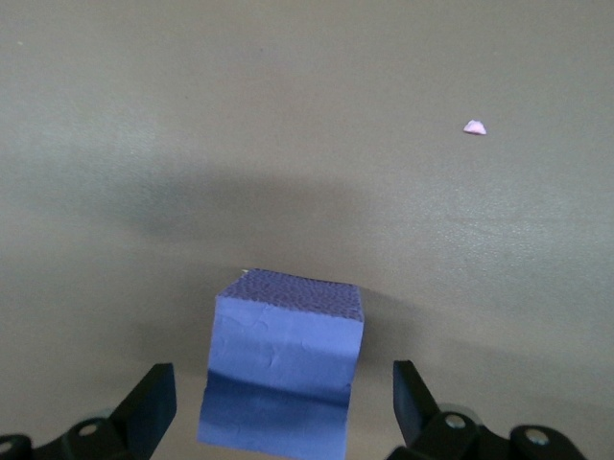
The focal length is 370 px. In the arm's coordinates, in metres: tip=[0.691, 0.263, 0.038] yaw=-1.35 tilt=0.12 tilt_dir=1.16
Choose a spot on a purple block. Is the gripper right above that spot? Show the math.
Purple block: at (286, 359)
Where the gripper would land: (284, 366)
Offset right in the image ≈ 0.004 m
Offset up in the image ≈ 0.012 m
Image right, in the arm's axes = (cos(yaw), sin(yaw)) = (cos(-1.35), sin(-1.35)) = (0.219, -0.976)
Image up, in the arm's axes = (-sin(yaw), cos(yaw)) = (0.976, 0.219)
Move = offset right × image right + offset up × image up = 0.004 × (0.219, -0.976) + 0.012 × (0.976, 0.219) = (0.013, -0.001) m
New position = tip + move = (0.691, 0.263) + (0.013, -0.001) = (0.704, 0.262) m
Distance to move = √(0.013² + (-0.001)²) = 0.013 m
Lined up (within 0.02 m)? 0.013 < 0.02, so yes
